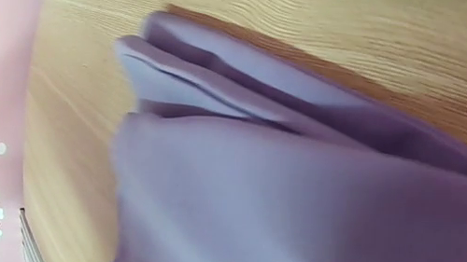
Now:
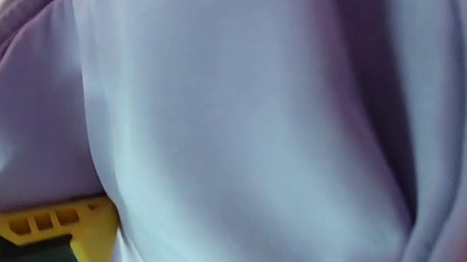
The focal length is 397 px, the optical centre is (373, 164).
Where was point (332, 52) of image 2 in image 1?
out of view
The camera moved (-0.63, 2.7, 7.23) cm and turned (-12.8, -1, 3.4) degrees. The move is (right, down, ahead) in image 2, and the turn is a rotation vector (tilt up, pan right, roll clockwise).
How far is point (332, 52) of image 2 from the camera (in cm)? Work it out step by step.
Match in image 1: out of view, so can't triangulate
Estimated depth ~ 6.7 cm
